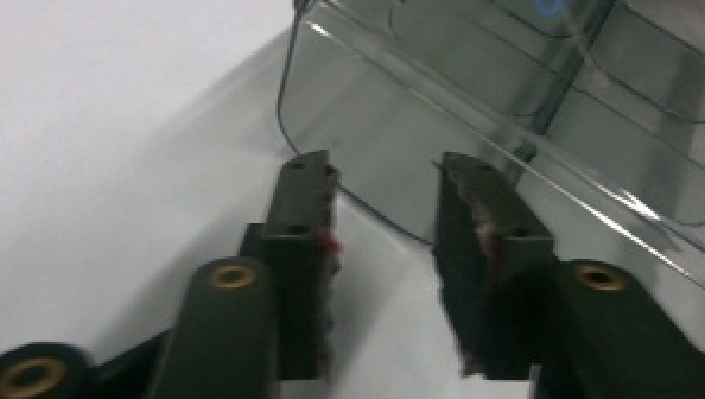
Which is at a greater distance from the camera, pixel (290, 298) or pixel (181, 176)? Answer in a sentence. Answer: From the camera's viewpoint, the farther of pixel (290, 298) and pixel (181, 176) is pixel (181, 176).
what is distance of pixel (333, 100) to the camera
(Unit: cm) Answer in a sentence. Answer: The distance from the camera to pixel (333, 100) is 11.9 centimetres.
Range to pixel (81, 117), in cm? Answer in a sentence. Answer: The camera depth at pixel (81, 117) is 12.9 centimetres.
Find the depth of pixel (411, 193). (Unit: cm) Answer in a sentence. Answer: The z-distance from the camera to pixel (411, 193) is 12.6 centimetres.
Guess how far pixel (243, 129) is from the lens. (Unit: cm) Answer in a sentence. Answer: The z-distance from the camera to pixel (243, 129) is 14.1 centimetres.
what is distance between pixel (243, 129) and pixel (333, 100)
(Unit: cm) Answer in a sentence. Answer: Measured point to point, pixel (243, 129) and pixel (333, 100) are 3.5 centimetres apart.
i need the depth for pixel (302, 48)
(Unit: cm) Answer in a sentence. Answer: In camera coordinates, pixel (302, 48) has a depth of 11.2 centimetres.
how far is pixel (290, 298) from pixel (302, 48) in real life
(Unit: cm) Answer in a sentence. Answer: As the crow flies, pixel (302, 48) to pixel (290, 298) is 6.1 centimetres.
